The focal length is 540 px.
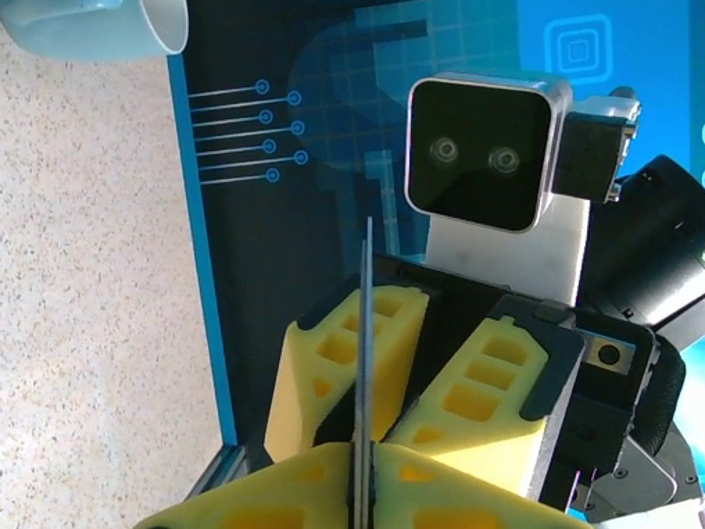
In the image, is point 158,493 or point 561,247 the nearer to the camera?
point 561,247

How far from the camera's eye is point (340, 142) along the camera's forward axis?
0.68 m

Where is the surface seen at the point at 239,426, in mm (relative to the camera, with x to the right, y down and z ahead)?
(-157, 225, 746)

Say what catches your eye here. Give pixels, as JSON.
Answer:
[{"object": "credit card", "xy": [365, 329]}]

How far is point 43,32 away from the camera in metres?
0.36

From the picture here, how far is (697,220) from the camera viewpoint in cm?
20.3

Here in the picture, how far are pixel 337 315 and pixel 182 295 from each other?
499 mm

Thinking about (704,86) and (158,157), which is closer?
(158,157)

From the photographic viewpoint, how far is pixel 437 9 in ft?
2.13

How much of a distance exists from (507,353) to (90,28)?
0.35 metres

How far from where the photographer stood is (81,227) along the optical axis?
42.7 centimetres

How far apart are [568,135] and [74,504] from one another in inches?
16.16

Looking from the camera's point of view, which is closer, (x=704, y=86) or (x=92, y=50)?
(x=92, y=50)

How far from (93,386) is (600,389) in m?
0.39

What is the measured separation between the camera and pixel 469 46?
0.65 metres

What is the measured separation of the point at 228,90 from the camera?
0.68 meters

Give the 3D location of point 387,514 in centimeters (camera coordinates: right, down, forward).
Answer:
(0.4, 3.0, 6.5)

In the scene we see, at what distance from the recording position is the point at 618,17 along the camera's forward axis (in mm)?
628
